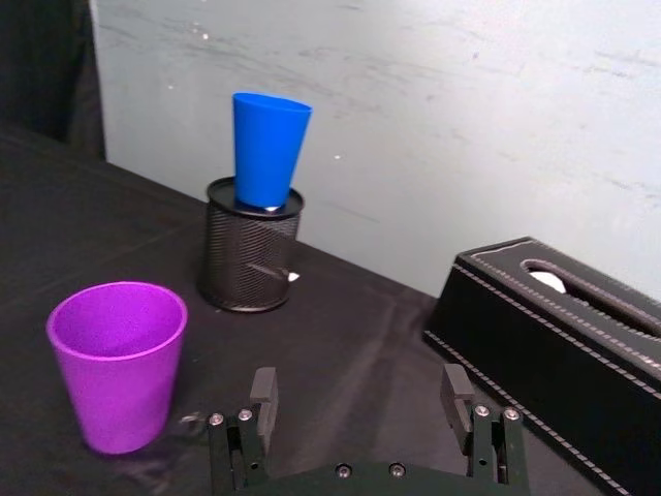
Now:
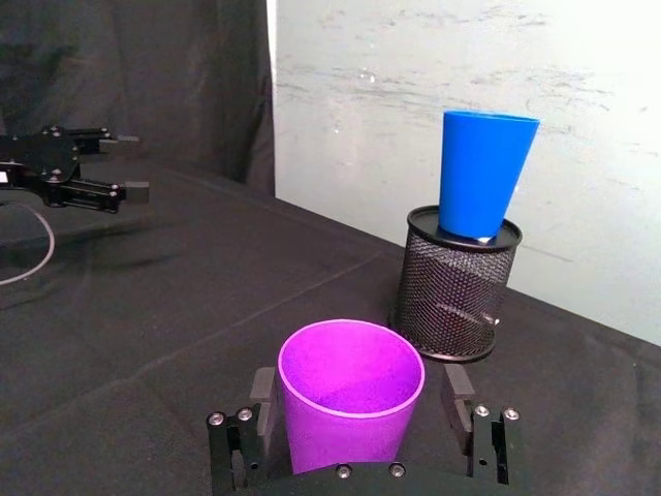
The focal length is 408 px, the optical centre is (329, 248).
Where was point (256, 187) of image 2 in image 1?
[80, 141]
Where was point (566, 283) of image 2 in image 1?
[376, 241]
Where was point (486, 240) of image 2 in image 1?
[274, 209]
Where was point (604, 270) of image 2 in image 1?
[402, 229]
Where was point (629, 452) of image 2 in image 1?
[371, 367]
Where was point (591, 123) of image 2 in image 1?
[393, 104]
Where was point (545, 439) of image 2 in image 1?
[313, 366]
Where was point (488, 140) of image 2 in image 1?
[267, 124]
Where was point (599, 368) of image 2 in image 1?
[369, 309]
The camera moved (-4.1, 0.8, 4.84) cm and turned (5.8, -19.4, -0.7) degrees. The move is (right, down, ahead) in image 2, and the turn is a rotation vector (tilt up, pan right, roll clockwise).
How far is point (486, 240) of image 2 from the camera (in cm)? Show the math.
Same point in image 1: (274, 209)
Lens distortion: small
With the camera's turn undone = (274, 209) rotated by (-5.8, 19.4, 0.7) degrees = (414, 251)
Parallax in x = 414 - 486 = -72 px
Pixels from centre = 414 - 329 = 85 px
Depth = (focal length × move right - pixels from centre × move ahead) / parallax = (408 × (-4.1) - 85 × 4.84) / (-72) = (-1672.8 - 411.4) / (-72) = -2084.2 / (-72) = 28.9 cm
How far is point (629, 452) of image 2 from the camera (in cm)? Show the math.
Same point in image 1: (371, 367)
Lens distortion: small
With the camera's turn undone = (371, 367) rotated by (-5.8, 19.4, 0.7) degrees = (525, 430)
Parallax in x = 525 - 629 = -104 px
Pixels from centre = 525 - 329 = 196 px
Depth = (focal length × move right - pixels from centre × move ahead) / parallax = (408 × (-4.1) - 196 × 4.84) / (-104) = (-1672.8 - 948.64) / (-104) = -2621.44 / (-104) = 25.2 cm
